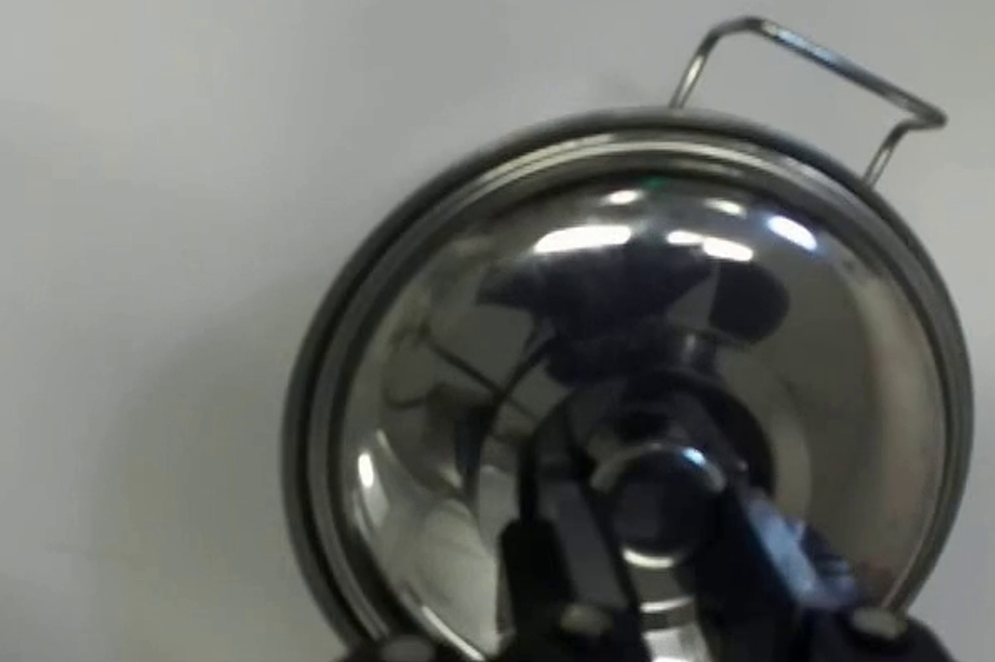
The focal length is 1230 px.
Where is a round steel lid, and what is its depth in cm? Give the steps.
Location: (646, 238)
Endpoints: (287, 417), (961, 333)
Span in pixels = sqrt((961 - 287)^2 + (417 - 333)^2) = 679 px
True span ≈ 10.2 cm
Distance from the camera = focal length * true span / span in pixels = 1230 * 10.2 / 679 = 18.5 cm
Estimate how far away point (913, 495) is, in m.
0.189
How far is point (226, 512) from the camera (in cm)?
22.2
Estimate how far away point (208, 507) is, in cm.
22.2
